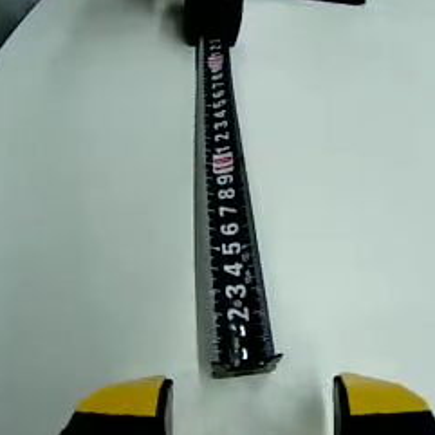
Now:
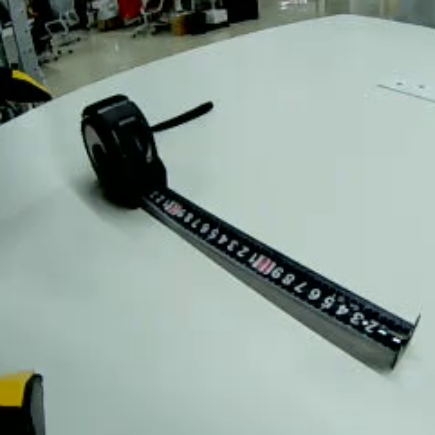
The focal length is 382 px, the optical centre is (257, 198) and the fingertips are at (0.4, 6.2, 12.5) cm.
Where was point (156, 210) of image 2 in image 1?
[201, 54]
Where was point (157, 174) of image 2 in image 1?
[231, 22]
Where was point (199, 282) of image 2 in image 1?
[164, 147]
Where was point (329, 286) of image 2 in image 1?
[249, 233]
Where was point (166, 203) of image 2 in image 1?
[216, 53]
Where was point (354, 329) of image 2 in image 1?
[216, 300]
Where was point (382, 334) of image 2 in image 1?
[237, 334]
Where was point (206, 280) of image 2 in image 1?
[171, 148]
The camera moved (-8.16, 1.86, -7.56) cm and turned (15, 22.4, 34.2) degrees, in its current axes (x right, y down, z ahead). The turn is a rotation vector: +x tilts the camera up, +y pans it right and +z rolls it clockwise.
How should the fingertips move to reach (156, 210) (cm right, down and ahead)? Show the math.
Same point in image 1: (201, 54)
Lens distortion: large, but it mostly cancels out here
Corrected for the turn = (201, 54) rotated by (-15, -22.4, -34.2) degrees = (-9, 250)
Disparity in x = -9 - 156 = -165 px
Pixels from centre = -9 - 257 = -266 px
Depth = (focal length * move right - pixels from centre * move ahead) / disparity = (382 * (-8.16) - (-266) * (-7.56)) / (-165) = (-3117.12 - 2010.96) / (-165) = -5128.08 / (-165) = 31.1 cm
Right of the camera ~ -8.4 cm
Down from the camera ~ 1.0 cm
Offset = (right, down, depth) - fingertips = (-8.4, 1.0, 31.1) - (0.4, 6.2, 12.5) = (-8.8, -5.2, 18.6) cm
Between the fingers? no
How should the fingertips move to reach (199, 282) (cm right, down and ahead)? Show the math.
Same point in image 1: (164, 147)
Lens distortion: small
Corrected for the turn = (164, 147) rotated by (-15, -22.4, -34.2) degrees = (0, 369)
Disparity in x = 0 - 199 = -199 px
Pixels from centre = 0 - 257 = -257 px
Depth = (focal length * move right - pixels from centre * move ahead) / disparity = (382 * (-8.16) - (-257) * (-7.56)) / (-199) = (-3117.12 - 1942.92) / (-199) = -5060.04 / (-199) = 25.4 cm
Right of the camera = (x - centre x) * depth / focal length = (199 - 257) * 25.4 / 382 = -3.9 cm
Down from the camera = (y - centre y) * depth / focal length = (282 - 198) * 25.4 / 382 = 5.6 cm
Offset = (right, down, depth) - fingertips = (-3.9, 5.6, 25.4) - (0.4, 6.2, 12.5) = (-4.3, -0.6, 12.9) cm
Between the fingers? no
